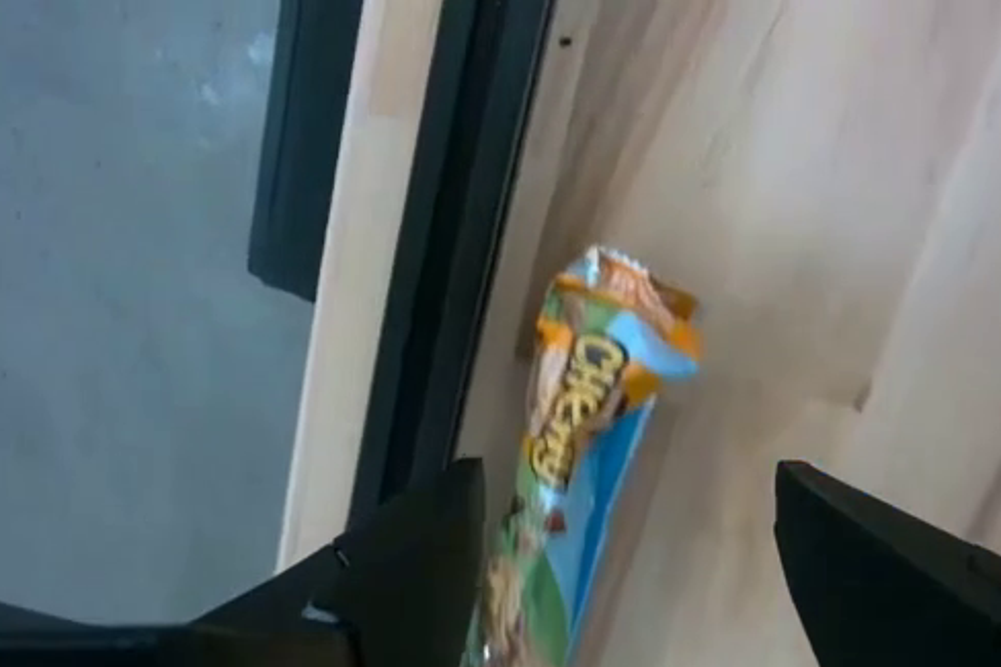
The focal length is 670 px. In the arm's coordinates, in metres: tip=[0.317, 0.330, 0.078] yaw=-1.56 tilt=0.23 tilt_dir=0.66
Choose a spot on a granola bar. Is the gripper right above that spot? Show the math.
Granola bar: pixel (575, 468)
Spot straight below the gripper: (642, 415)
Offset right in the picture ≈ -0.014 m
Offset up in the picture ≈ -0.008 m
Picture right, in the arm's axes = (cos(yaw), sin(yaw)) = (cos(-1.56), sin(-1.56)) = (0.011, -1.000)
Picture up, in the arm's axes = (-sin(yaw), cos(yaw)) = (1.000, 0.011)
Move = offset right * picture right + offset up * picture up = -0.014 * (0.011, -1.000) + (-0.008) * (1.000, 0.011) = (-0.008, 0.014) m
Target = tip + move = (0.317, 0.330) + (-0.008, 0.014) = (0.309, 0.344) m
Distance to move = sqrt((-0.008)^2 + 0.014^2) = 0.016 m
Lined up (within 0.02 m)? 0.016 < 0.02, so yes
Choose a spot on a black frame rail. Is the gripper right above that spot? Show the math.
Black frame rail: pixel (446, 241)
Spot straight below the gripper: (642, 415)
Offset right in the picture ≈ -0.043 m
Offset up in the picture ≈ 0.041 m
Picture right, in the arm's axes = (cos(yaw), sin(yaw)) = (cos(-1.56), sin(-1.56)) = (0.011, -1.000)
Picture up, in the arm's axes = (-sin(yaw), cos(yaw)) = (1.000, 0.011)
Move = offset right * picture right + offset up * picture up = -0.043 * (0.011, -1.000) + 0.041 * (1.000, 0.011) = (0.041, 0.043) m
Target = tip + move = (0.317, 0.330) + (0.041, 0.043) = (0.358, 0.373) m
Distance to move = sqrt(0.041^2 + 0.043^2) = 0.059 m
Lined up (within 0.02 m)? 0.059 >= 0.02, so no
